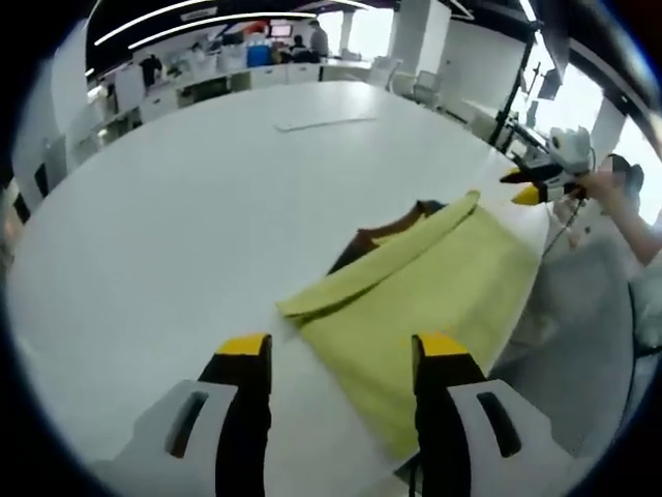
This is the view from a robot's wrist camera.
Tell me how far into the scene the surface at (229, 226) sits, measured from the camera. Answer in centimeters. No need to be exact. 25
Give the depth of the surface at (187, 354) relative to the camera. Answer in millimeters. 151
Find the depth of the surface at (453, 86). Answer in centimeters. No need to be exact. 332
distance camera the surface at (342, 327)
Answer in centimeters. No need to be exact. 19
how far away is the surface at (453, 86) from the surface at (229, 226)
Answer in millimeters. 5214
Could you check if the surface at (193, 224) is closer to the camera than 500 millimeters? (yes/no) Yes.
